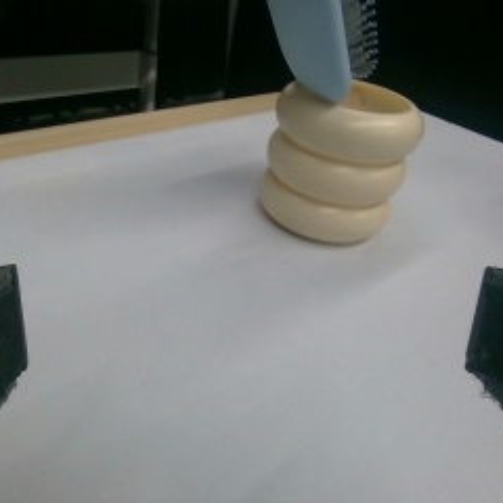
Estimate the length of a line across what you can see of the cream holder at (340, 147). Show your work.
True span ≈ 9.7 cm
Opposite edges: (268, 146), (403, 174)
Span in the image = sqrt((403 - 268)^2 + (174 - 146)^2) = 138 px
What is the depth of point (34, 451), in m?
0.187
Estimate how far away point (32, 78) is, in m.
1.610
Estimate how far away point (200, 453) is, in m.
0.196
